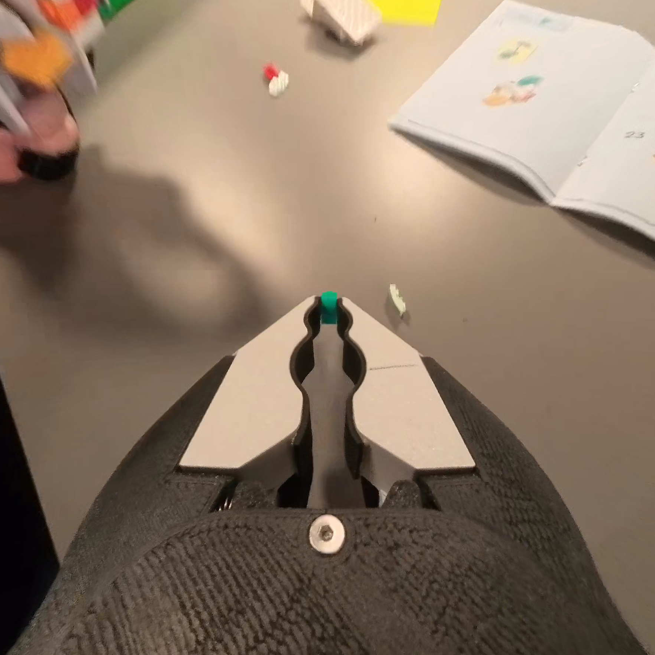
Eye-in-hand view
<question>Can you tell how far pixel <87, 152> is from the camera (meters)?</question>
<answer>0.237 m</answer>
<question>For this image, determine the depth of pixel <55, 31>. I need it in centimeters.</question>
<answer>10.9 cm</answer>
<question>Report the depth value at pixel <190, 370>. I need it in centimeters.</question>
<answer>17.3 cm</answer>
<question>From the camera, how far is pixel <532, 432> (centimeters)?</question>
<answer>14.7 cm</answer>
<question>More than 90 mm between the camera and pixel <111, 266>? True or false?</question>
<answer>true</answer>
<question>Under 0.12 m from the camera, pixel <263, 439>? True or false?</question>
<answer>true</answer>
